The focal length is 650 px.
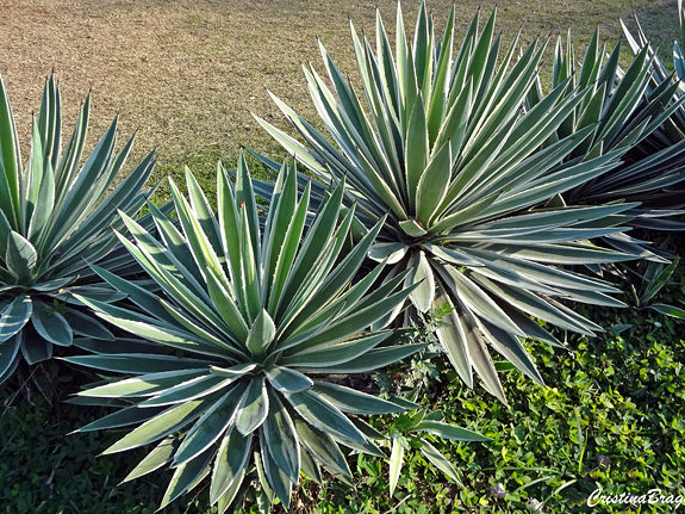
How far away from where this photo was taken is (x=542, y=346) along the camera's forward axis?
10.3 feet

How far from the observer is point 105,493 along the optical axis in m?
2.54

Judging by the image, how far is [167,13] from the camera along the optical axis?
20.2ft

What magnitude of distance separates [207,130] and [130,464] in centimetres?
273

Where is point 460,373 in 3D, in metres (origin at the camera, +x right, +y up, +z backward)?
(0.47, -0.47, -2.60)

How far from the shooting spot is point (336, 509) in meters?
2.50

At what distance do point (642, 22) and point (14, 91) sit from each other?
557 cm

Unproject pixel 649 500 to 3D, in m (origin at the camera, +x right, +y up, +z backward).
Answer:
(1.22, -0.97, -2.60)

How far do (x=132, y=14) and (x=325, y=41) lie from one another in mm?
1866

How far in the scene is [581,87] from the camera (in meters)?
3.60

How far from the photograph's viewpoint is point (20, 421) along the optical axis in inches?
106

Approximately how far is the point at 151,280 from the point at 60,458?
797 mm

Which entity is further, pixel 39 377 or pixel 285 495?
pixel 39 377

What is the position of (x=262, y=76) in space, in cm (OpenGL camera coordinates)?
(-65, 147, -532)

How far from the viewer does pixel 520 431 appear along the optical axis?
2798mm

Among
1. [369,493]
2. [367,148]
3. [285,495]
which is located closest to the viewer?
[285,495]

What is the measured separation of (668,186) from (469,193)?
139 centimetres

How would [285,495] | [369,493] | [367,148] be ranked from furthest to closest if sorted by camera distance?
[367,148] → [369,493] → [285,495]

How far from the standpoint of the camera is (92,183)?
3.05 meters

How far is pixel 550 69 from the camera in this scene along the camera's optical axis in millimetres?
5391

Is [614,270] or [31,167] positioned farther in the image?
[614,270]

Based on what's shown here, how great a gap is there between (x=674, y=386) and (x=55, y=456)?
271cm

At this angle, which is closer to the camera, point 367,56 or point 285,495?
point 285,495
